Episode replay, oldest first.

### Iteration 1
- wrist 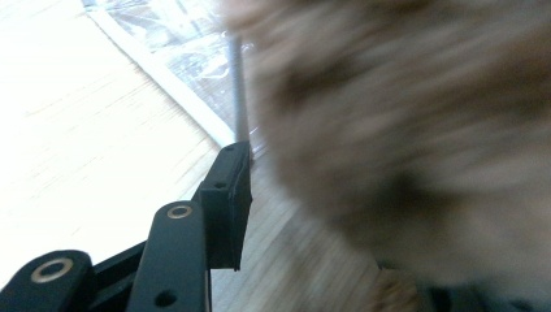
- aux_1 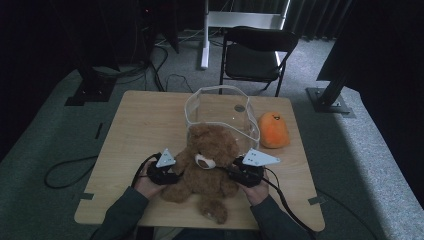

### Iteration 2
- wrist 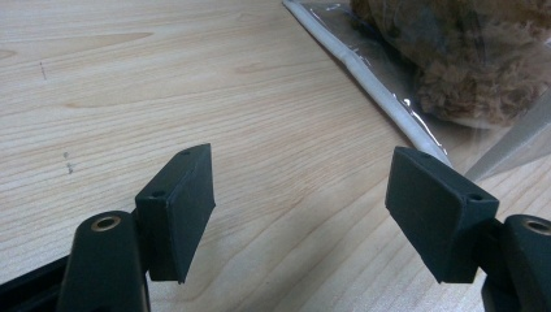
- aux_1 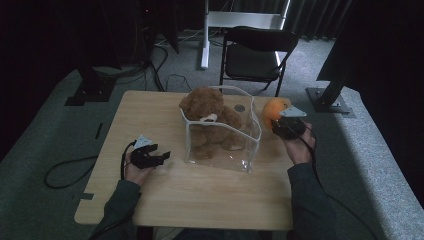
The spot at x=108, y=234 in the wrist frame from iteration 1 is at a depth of 5.2 inches.
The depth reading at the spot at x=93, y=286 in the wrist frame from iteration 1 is 2.3 inches.
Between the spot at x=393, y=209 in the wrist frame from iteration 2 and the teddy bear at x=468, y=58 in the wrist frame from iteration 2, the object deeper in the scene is the teddy bear at x=468, y=58 in the wrist frame from iteration 2.
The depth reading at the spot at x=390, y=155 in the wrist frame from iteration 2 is 6.1 inches.
